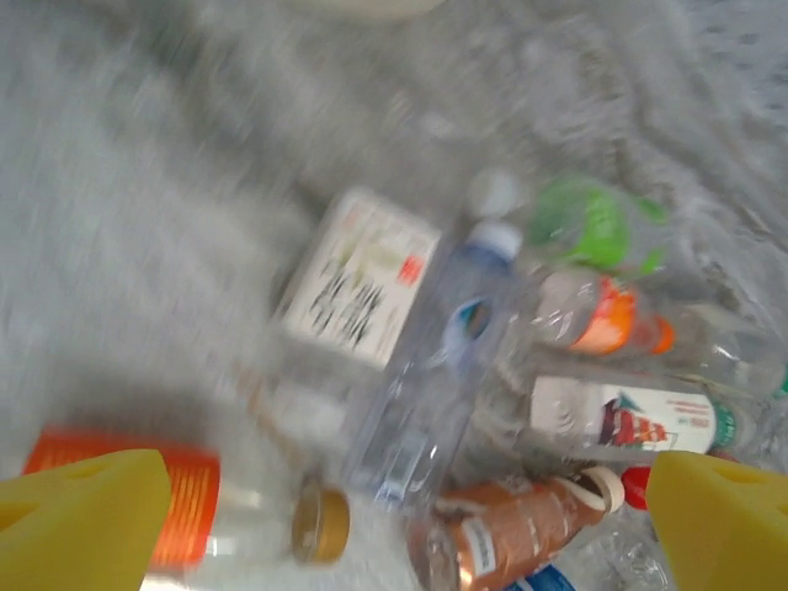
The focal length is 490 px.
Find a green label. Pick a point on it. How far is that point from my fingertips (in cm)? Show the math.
Where the fingertips would meet: at (406, 477), depth ~ 9.3 cm
Green label: at (727, 421), depth ~ 37.1 cm
Forward = object depth - fingertip depth = 37.1 - 9.3 = 27.8 cm
Right of the fingertips ~ 25.3 cm
Down from the fingertips ~ 6.2 cm
Distance = sqrt(forward**2 + right**2 + down**2) = sqrt(27.8**2 + 25.3**2 + 6.2**2) = 38.1 cm
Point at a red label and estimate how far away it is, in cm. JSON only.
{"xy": [192, 468], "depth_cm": 22.0}
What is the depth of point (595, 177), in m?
0.40
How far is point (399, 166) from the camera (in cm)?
32.3
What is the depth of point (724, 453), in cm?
38.2
